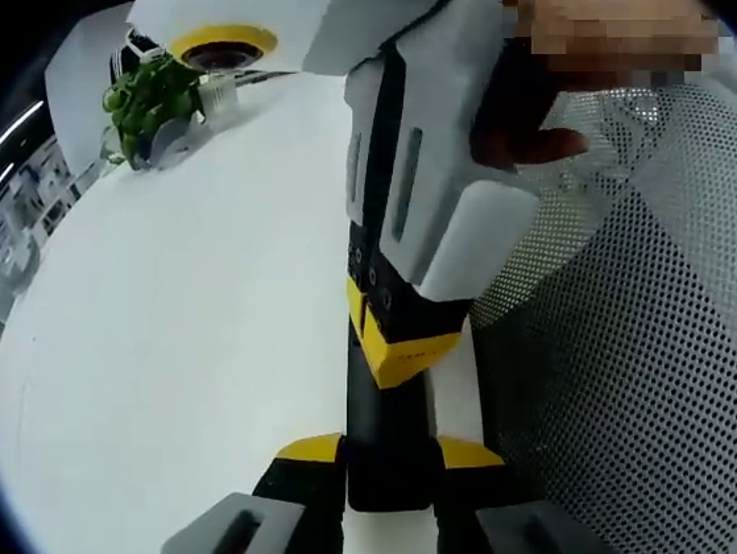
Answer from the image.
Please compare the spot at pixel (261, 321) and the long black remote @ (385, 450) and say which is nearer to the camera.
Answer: the long black remote @ (385, 450)
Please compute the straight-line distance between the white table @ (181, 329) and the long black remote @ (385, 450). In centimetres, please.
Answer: 16.9 centimetres
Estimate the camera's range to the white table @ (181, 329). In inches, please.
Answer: 6.8 inches
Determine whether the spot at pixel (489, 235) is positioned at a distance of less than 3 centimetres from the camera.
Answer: no
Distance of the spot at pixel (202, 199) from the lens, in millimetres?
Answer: 291 millimetres
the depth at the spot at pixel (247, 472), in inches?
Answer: 4.3 inches
